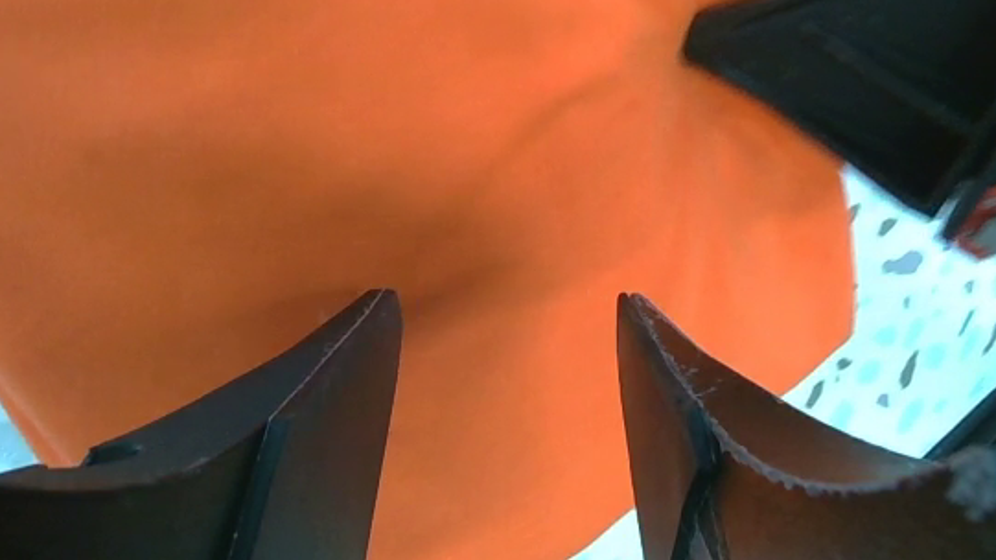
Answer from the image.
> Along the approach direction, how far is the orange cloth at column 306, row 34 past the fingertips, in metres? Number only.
0.031
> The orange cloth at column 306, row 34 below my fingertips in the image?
no
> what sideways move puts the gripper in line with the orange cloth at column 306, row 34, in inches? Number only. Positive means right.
-1.4
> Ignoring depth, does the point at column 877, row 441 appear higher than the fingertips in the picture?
no
